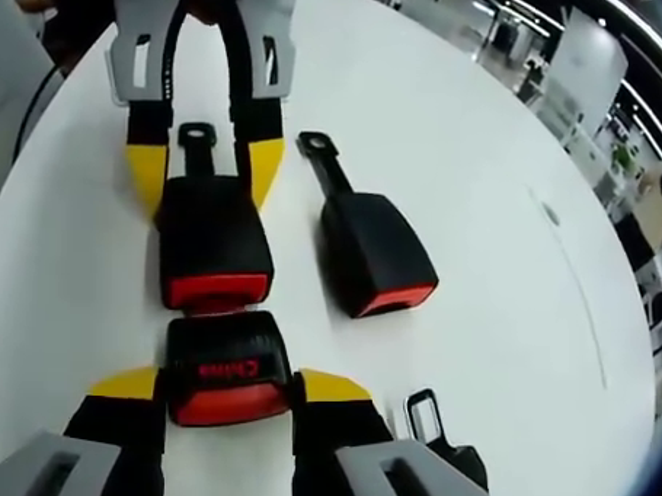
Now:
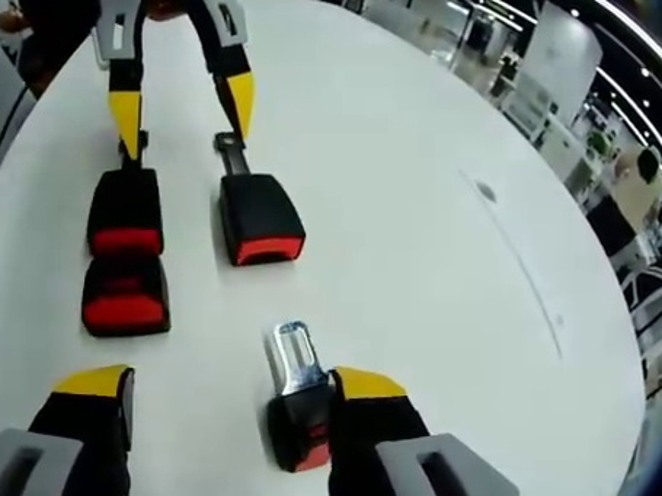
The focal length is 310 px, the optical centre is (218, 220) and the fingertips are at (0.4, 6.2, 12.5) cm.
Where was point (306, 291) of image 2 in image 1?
[428, 348]
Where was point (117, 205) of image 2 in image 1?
[202, 240]
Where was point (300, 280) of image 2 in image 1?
[419, 332]
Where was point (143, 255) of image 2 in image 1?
[245, 311]
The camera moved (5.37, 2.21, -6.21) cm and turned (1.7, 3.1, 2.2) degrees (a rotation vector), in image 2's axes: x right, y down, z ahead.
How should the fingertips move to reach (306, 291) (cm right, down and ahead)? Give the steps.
In image 1: (428, 348)
Lens distortion: too large to triangulate
Depth ~ 20.7 cm
Right of the camera ~ 6.1 cm
Down from the camera ~ 5.0 cm
Offset = (right, down, depth) - fingertips = (6.1, 5.0, 20.7) - (0.4, 6.2, 12.5) = (5.7, -1.2, 8.2) cm
Between the fingers? no
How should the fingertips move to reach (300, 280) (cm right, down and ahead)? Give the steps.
In image 1: (419, 332)
Lens distortion: too large to triangulate
Depth ~ 21.3 cm
Right of the camera ~ 5.8 cm
Down from the camera ~ 4.2 cm
Offset = (right, down, depth) - fingertips = (5.8, 4.2, 21.3) - (0.4, 6.2, 12.5) = (5.4, -2.0, 8.8) cm
Between the fingers? no
